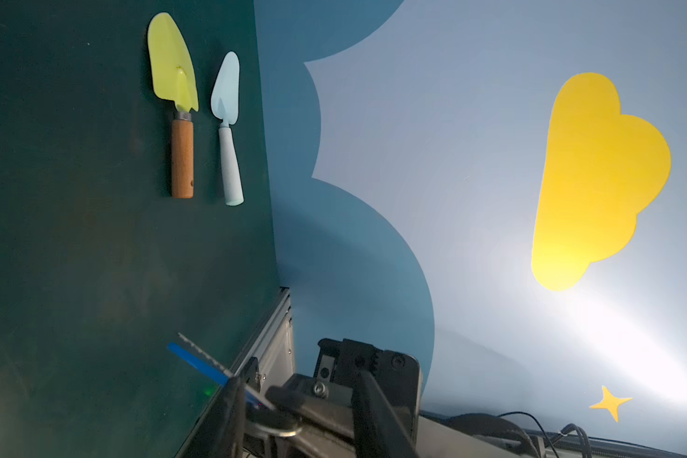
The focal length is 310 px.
Splitting the image down the middle and listing items per half, on which half's list, left or right, does the yellow shovel located at column 171, row 59 appear?
Left.
If the gripper moved a little to the right in this view, would it get closer to the wooden handle located at column 183, row 127?
No.
